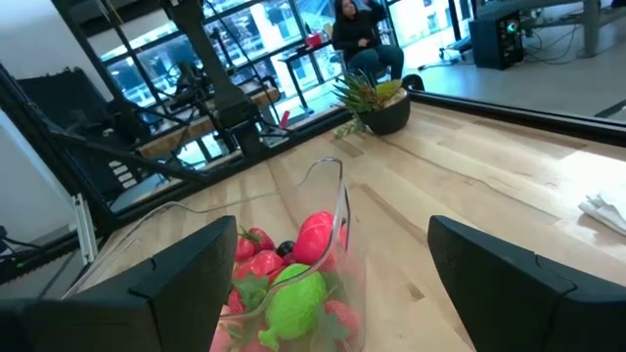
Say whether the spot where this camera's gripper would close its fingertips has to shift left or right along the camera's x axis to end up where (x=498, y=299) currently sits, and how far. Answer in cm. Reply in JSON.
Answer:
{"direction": "right", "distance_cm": 3.6}

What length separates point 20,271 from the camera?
68.9cm

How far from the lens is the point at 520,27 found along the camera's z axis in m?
3.046

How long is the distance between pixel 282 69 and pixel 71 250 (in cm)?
329.2

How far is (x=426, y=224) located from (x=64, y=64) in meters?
4.454

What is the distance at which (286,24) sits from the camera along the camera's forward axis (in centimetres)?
358.4

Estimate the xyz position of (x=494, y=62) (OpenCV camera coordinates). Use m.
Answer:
(1.845, -1.144, 3.183)

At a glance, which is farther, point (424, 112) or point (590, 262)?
point (424, 112)

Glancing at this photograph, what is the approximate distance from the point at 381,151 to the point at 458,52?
381.4 cm

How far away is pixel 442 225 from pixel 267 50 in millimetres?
3837

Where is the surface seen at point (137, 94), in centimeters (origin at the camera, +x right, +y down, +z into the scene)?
(-203.0, -95.1, 370.5)

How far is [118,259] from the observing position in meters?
0.558

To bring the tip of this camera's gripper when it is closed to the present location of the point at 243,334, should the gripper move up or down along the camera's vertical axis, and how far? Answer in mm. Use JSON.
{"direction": "down", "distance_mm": 103}

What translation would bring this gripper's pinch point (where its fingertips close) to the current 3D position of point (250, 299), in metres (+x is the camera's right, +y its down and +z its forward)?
(-0.063, 0.089, 0.167)

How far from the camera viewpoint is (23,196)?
3.326 metres

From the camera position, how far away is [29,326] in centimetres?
3.4

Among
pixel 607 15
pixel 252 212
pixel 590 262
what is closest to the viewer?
pixel 590 262

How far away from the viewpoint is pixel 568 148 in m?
0.364

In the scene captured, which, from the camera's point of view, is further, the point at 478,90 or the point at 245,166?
the point at 478,90

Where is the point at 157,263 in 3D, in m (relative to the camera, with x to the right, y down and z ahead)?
(-0.034, 0.019, 0.070)

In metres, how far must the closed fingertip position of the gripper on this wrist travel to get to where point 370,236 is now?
0.267

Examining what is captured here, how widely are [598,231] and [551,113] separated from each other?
0.702 ft

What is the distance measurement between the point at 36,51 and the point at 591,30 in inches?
211.55

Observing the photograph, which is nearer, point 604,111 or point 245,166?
point 245,166

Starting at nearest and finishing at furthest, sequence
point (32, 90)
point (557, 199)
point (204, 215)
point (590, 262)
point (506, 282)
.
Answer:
point (506, 282) → point (590, 262) → point (557, 199) → point (204, 215) → point (32, 90)

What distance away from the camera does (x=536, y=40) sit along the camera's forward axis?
3491 millimetres

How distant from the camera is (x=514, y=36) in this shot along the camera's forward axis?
3057mm
